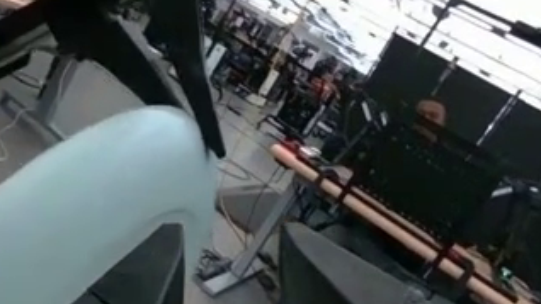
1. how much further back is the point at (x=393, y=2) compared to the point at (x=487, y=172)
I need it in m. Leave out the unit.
2.63
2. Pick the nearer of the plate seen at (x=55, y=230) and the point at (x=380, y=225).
plate seen at (x=55, y=230)
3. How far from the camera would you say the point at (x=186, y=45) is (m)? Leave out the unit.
0.22
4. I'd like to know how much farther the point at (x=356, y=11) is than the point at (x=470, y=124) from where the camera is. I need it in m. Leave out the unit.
1.19
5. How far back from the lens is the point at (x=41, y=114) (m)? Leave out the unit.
3.13
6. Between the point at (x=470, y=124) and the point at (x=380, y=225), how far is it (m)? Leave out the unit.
1.82
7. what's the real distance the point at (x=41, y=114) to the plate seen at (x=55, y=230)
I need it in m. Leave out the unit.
3.28
